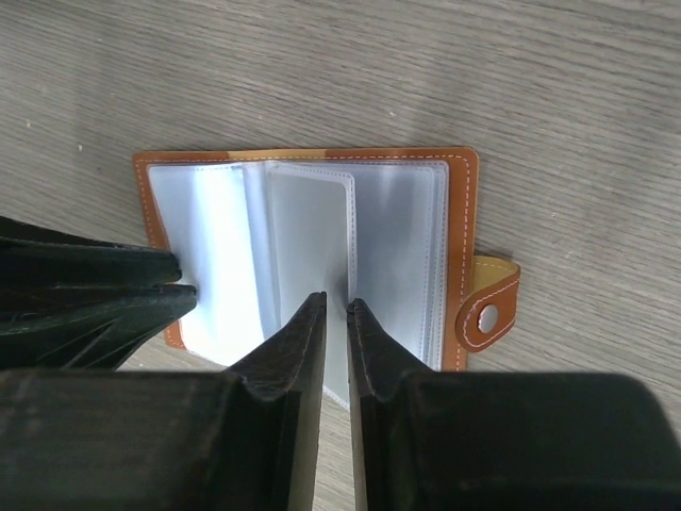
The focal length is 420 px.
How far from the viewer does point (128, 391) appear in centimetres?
3.3

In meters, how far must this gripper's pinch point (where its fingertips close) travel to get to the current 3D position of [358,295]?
0.026

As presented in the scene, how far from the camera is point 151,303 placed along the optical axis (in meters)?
0.171

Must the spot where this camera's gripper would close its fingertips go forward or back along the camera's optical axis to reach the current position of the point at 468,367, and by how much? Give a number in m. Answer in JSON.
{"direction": "forward", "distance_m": 0.029}

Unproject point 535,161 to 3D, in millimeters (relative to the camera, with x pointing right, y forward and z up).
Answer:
(69, 147, 33)

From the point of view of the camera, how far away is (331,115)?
0.164m

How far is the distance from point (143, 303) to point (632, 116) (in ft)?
0.622

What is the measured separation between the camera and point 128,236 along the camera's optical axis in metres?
0.216

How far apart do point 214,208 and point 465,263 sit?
11.1 centimetres

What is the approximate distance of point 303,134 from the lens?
0.559 feet

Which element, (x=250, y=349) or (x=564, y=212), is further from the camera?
(x=250, y=349)

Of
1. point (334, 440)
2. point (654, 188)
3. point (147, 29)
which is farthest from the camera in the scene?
point (334, 440)

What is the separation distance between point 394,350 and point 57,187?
0.216m

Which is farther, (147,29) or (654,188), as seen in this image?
(147,29)

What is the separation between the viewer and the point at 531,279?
159mm

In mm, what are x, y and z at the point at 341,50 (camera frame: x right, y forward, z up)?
(0, 156, 77)

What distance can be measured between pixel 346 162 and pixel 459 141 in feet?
0.144

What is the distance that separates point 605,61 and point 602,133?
0.074 feet

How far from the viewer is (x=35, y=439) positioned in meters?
0.031

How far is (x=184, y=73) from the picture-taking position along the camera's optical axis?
17.9cm

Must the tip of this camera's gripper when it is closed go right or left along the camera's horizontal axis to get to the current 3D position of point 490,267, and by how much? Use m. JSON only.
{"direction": "right", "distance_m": 0.059}

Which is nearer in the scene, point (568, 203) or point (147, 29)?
point (568, 203)

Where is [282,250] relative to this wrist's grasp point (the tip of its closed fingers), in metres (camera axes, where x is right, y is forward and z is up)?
(-0.023, 0.031, 0.020)

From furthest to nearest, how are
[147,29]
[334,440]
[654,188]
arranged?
[334,440] > [147,29] > [654,188]

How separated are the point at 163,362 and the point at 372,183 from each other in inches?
6.45

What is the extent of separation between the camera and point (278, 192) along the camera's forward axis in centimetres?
17.4

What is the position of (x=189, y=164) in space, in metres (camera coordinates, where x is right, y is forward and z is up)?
(-0.069, 0.188, 0.041)
